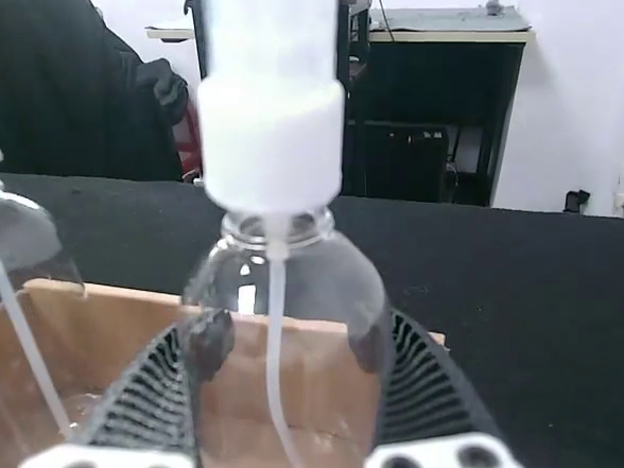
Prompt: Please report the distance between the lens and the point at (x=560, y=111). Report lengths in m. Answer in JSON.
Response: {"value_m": 1.495}

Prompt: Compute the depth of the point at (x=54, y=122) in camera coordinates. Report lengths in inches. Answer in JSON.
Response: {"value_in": 29.9}

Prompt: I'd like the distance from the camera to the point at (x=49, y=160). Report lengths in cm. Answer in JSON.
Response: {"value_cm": 76.8}

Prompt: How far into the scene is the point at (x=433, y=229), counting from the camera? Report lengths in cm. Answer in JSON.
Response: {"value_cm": 26.9}

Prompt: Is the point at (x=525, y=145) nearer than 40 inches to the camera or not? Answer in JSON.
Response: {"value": false}

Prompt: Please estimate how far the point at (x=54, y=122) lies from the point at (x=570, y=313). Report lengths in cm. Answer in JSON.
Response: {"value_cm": 77.8}

